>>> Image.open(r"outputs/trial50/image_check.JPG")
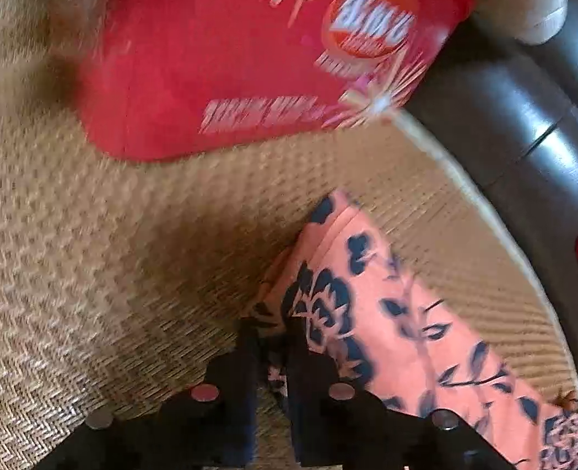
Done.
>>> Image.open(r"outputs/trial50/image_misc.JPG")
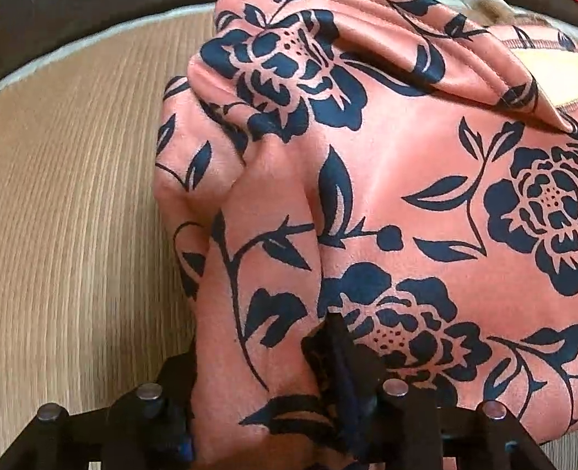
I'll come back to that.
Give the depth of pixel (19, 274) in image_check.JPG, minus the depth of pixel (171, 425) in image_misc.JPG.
5.1 cm
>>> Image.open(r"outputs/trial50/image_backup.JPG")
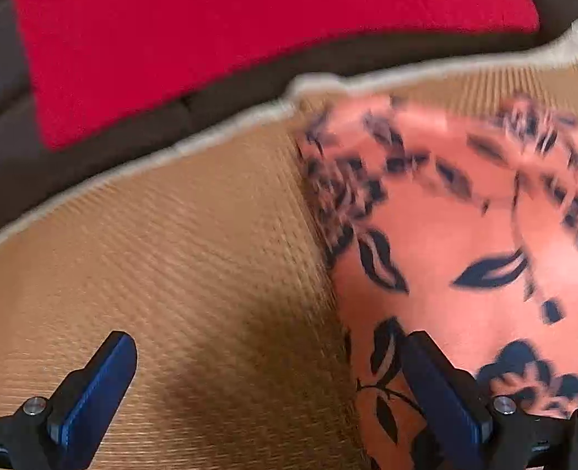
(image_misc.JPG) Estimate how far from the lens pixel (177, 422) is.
7.2 cm
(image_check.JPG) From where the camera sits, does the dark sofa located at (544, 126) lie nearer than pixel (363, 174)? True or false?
false
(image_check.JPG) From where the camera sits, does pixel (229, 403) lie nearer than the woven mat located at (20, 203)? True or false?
true
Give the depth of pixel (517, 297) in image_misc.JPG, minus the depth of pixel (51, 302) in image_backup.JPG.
-17.6 cm
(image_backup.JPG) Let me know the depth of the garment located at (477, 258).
12.6 cm
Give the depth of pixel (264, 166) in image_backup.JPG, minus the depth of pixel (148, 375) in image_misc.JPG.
23.3 cm
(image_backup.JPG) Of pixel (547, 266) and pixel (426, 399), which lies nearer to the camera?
pixel (426, 399)
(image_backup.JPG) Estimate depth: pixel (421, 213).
14.8 cm
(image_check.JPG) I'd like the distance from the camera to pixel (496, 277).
27.7 cm
